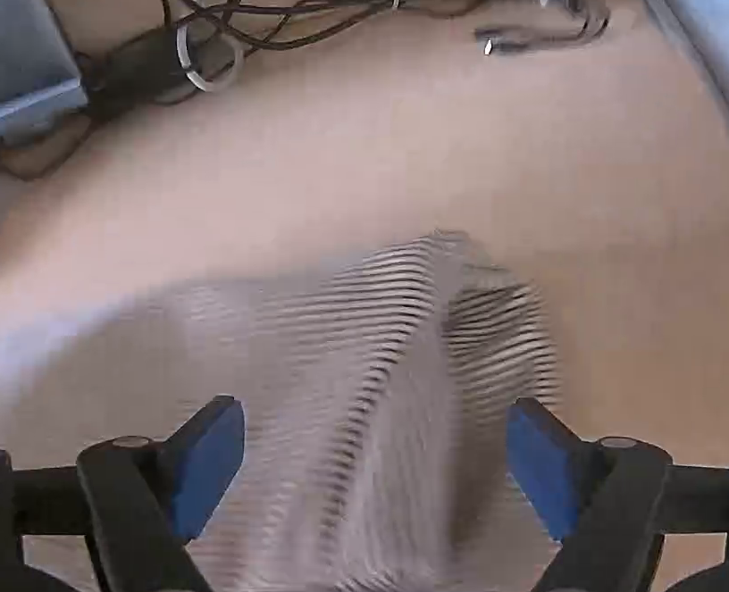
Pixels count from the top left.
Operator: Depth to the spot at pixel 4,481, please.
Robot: Approximately 7.7 cm
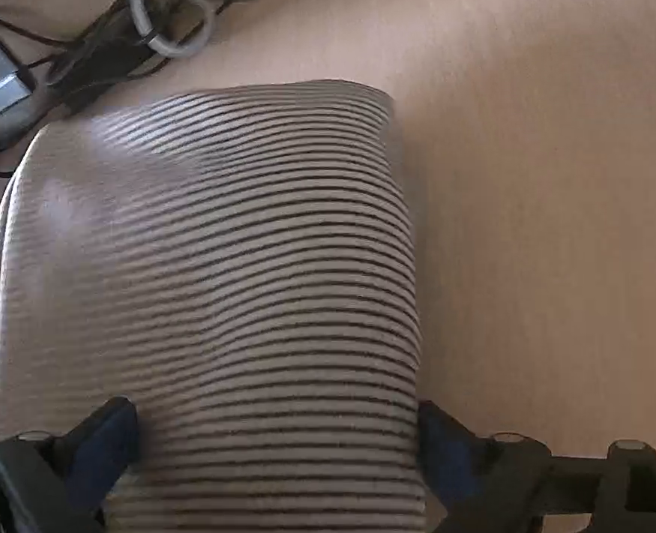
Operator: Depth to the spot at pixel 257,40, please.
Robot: Approximately 35.3 cm
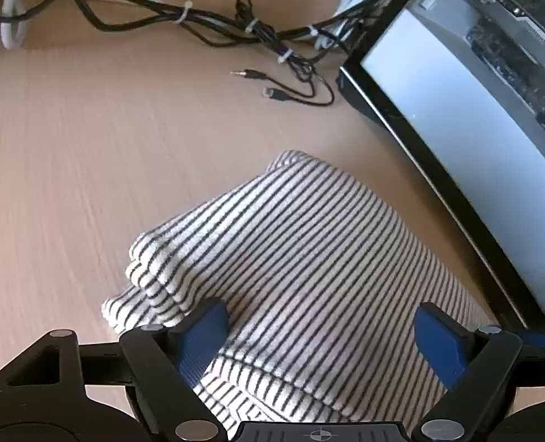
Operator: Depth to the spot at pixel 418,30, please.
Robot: Approximately 36.9 cm
